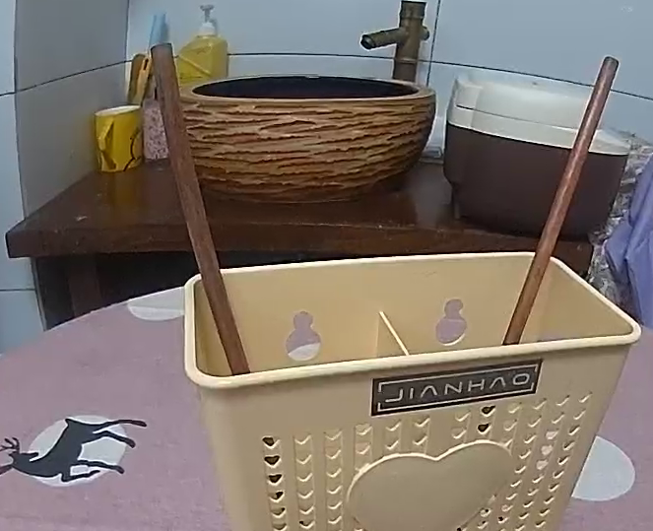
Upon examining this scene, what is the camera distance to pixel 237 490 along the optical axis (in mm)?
169

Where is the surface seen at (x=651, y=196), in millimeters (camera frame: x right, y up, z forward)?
(428, 111, 734)

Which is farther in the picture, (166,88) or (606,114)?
(606,114)

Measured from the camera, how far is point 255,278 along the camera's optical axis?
0.215 metres

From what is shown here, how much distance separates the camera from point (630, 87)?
3.529ft

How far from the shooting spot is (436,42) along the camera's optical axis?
108.6 cm

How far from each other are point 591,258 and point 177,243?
529 mm

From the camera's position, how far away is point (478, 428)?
0.583 feet

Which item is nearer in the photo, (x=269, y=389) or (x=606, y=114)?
(x=269, y=389)

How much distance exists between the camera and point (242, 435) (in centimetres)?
15.9

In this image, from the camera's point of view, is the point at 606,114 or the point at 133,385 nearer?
the point at 133,385

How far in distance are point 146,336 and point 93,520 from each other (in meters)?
0.201

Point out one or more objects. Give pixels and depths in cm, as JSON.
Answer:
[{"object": "cream perforated utensil holder", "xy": [411, 429], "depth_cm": 17.1}]

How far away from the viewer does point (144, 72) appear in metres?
1.069

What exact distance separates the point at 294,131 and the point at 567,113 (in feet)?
1.054

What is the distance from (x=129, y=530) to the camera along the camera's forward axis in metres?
0.295

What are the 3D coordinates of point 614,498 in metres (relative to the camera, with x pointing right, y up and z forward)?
(0.167, -0.135, 0.306)

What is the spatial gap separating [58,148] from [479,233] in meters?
0.671
